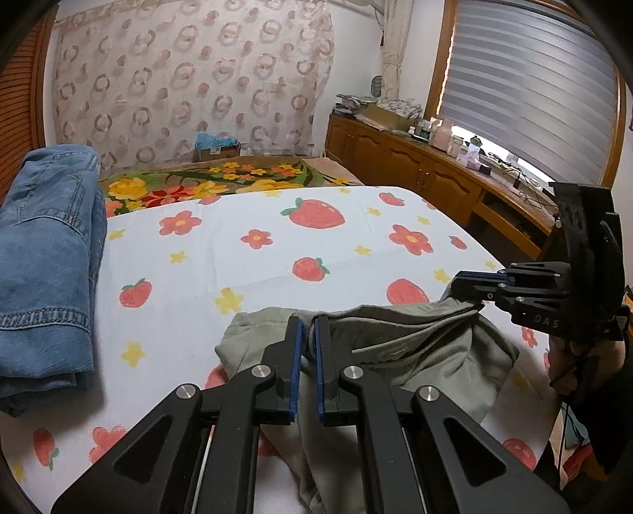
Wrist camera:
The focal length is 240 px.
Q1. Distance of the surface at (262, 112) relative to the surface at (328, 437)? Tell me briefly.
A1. Around 2.0 metres, point to point.

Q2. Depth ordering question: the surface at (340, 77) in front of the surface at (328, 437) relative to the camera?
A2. Nope

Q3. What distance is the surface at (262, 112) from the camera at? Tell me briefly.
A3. Maybe 1.6 metres.

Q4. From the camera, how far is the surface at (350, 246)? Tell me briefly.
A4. Around 0.3 metres.

